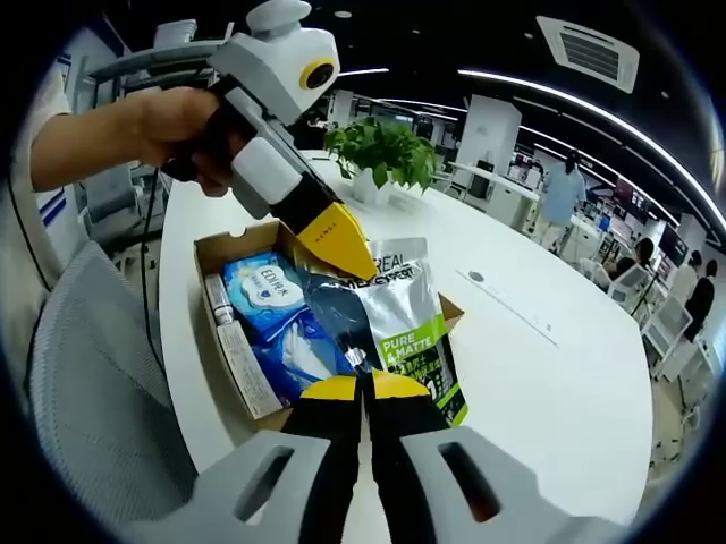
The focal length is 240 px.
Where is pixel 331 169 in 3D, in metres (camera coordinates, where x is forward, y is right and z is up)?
(1.167, -0.170, 0.514)

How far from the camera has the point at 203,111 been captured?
9.2 centimetres

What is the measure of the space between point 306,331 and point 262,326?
0.053 meters

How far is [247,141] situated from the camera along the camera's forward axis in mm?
95

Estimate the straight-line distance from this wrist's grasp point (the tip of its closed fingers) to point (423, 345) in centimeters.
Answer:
3.2

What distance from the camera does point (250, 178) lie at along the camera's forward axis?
9.7 cm

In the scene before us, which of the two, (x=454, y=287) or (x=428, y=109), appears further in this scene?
(x=428, y=109)

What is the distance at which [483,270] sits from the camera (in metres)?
0.543

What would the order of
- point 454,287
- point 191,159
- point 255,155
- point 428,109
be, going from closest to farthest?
point 255,155 < point 191,159 < point 454,287 < point 428,109

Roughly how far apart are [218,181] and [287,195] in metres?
0.070

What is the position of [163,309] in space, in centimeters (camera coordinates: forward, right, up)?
(27.9, -32.1, -6.8)

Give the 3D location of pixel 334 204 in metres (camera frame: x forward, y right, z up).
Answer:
(0.113, -0.015, 0.031)

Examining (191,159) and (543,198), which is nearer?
(191,159)

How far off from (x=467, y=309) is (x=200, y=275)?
1.440 feet

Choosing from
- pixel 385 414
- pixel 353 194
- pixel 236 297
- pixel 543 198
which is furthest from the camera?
pixel 543 198

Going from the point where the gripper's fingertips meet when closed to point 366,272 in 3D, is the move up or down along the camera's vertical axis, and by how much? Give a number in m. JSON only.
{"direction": "up", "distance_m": 0.053}

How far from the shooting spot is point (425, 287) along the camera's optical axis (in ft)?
0.507

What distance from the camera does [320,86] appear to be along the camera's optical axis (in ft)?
0.415

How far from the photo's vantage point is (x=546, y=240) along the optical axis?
2116mm

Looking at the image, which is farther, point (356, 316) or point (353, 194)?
point (353, 194)

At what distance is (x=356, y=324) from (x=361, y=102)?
6996 mm

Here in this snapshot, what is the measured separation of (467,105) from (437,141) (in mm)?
1323

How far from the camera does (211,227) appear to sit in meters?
0.511

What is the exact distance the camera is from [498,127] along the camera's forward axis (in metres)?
4.068

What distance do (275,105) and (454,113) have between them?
660.5 centimetres

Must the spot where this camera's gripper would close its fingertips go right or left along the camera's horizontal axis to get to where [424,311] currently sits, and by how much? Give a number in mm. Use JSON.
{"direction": "right", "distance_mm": 28}

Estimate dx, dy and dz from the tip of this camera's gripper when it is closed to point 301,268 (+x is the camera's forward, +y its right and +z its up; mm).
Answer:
(1, -46, 55)
